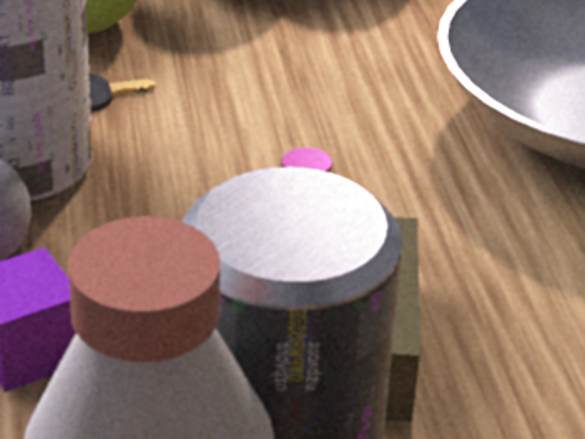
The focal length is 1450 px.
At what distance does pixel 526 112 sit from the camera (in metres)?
0.631

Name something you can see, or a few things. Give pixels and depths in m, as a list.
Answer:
- bottle (148, 409): 0.288 m

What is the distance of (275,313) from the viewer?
12.84 inches

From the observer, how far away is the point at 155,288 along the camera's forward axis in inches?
11.01

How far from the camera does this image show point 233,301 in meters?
0.328

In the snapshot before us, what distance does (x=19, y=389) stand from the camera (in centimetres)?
48.7
